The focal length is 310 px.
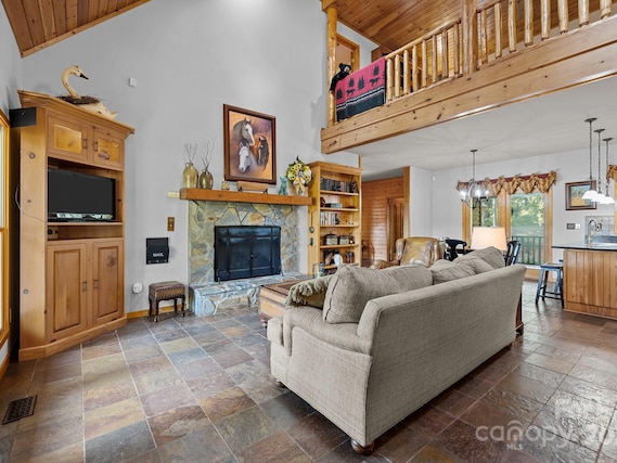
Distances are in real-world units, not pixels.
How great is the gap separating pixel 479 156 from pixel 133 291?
6.61 metres

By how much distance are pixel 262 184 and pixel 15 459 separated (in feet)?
13.1

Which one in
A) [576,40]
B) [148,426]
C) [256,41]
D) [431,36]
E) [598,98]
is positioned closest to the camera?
[148,426]

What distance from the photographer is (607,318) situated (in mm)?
3633

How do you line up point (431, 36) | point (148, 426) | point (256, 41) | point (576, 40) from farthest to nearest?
point (256, 41)
point (431, 36)
point (576, 40)
point (148, 426)

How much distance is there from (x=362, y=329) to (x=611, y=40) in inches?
134

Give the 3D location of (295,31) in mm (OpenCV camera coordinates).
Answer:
(-224, -3561, 5531)

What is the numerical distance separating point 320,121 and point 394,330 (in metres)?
5.03

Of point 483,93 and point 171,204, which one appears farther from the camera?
point 171,204

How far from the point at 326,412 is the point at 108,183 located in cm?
324

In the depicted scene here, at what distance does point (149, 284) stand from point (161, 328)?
2.53 ft

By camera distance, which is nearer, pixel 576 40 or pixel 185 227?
pixel 576 40

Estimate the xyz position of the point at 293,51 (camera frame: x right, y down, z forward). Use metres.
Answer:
(-0.26, -3.18, 5.48)

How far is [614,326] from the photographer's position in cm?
335

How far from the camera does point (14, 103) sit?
2.93 m

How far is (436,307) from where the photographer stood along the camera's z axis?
1780 mm

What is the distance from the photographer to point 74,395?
85.8 inches

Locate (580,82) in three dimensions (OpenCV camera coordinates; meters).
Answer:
(2.60, -1.42, 2.86)

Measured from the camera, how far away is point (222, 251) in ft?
15.2

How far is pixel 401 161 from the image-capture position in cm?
667

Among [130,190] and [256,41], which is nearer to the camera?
[130,190]

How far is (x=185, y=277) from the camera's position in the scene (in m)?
4.36

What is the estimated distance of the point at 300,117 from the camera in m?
5.58
